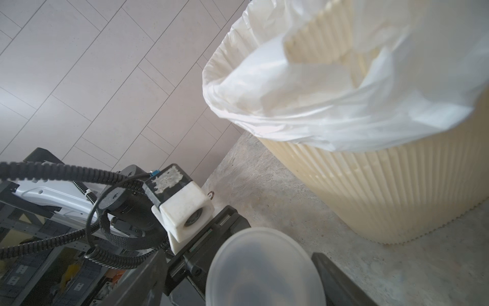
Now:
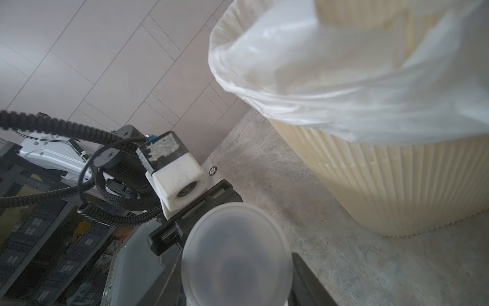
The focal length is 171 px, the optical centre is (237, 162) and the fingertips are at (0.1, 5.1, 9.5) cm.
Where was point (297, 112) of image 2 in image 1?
[283, 130]
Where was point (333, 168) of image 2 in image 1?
[323, 179]
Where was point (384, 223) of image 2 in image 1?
[381, 230]
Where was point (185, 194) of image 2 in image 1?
[192, 223]
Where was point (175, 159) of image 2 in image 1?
[180, 188]
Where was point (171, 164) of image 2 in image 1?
[176, 194]
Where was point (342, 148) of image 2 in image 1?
[327, 159]
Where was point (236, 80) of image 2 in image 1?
[228, 107]
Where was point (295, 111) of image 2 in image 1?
[281, 129]
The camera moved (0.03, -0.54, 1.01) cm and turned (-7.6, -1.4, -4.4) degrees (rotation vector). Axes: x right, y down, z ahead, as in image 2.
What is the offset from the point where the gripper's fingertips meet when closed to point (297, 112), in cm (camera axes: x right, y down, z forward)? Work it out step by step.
Same point in image 1: (283, 130)
Lens distortion: small
Corrected for the turn = (283, 130) rotated by (7.6, 1.4, 4.4) degrees = (292, 109)
Disparity in x = 292 − 297 = -5 px, too small to triangulate
Estimated depth ≈ 7.8 cm
Right of the camera ≈ 2.8 cm
Down from the camera ≈ -2.1 cm
Offset = (right, down, depth) − fingertips = (2.8, -2.1, 7.8) − (0.1, 5.1, 9.5) = (2.7, -7.2, -1.7) cm
Is that point where the fingertips would close? no
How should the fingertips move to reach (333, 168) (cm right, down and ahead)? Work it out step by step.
Same point in image 1: (323, 179)
Lens distortion: small
Corrected for the turn = (323, 179) rotated by (7.6, 1.4, 4.4) degrees = (327, 163)
Disparity in x = 327 − 333 = -6 px, too small to triangulate
Estimated depth ≈ 13.3 cm
Right of the camera = (x − centre x) × depth ÷ focal length = (333 − 237) × 13.3 ÷ 171 = 7.5 cm
Down from the camera = (y − centre y) × depth ÷ focal length = (168 − 162) × 13.3 ÷ 171 = 0.5 cm
Offset = (right, down, depth) − fingertips = (7.5, 0.5, 13.3) − (0.1, 5.1, 9.5) = (7.4, -4.6, 3.8) cm
Is that point where the fingertips would close? no
